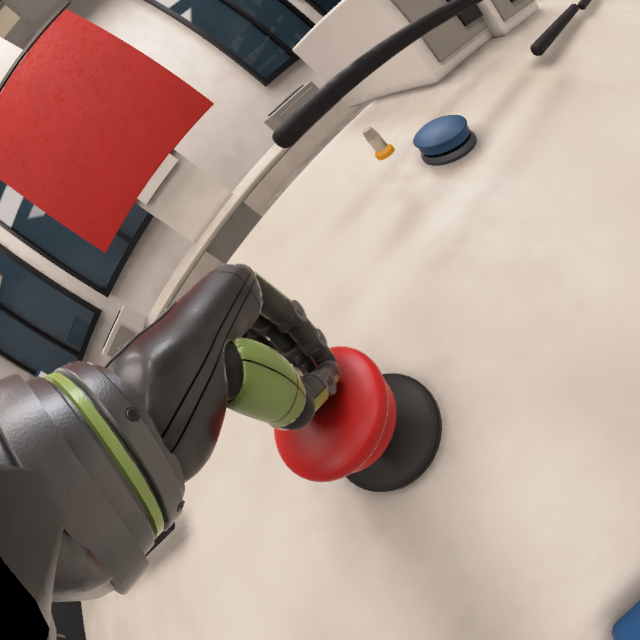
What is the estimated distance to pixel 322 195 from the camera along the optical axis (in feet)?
2.079

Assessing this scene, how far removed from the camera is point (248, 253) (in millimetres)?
792

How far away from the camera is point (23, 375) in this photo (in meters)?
3.107

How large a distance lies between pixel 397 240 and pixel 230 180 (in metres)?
4.009

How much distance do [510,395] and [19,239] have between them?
5220mm

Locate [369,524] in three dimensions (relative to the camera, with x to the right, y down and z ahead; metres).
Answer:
(0.046, 0.191, 0.213)

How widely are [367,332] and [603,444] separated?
0.907ft

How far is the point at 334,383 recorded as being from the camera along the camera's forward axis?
16.7 cm

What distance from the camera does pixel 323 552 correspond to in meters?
0.223

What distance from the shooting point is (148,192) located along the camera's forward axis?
1.471 m

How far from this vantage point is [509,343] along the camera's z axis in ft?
0.688

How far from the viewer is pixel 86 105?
3.203 ft

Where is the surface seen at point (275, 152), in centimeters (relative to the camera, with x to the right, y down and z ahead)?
(-27.9, -105.1, 154.3)

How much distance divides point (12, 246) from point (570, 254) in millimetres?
5562

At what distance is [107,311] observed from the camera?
3630 millimetres

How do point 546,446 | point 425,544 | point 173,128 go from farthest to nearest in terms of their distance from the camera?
point 173,128 → point 425,544 → point 546,446

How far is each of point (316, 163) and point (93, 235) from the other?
164.4 cm

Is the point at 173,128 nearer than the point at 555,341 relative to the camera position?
No

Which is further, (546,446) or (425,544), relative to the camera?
(425,544)

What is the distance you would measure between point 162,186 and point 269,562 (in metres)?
2.001

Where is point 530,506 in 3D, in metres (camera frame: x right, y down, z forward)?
(0.155, 0.137, 0.134)

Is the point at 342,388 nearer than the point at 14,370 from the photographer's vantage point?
Yes

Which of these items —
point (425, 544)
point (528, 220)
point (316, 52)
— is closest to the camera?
point (425, 544)
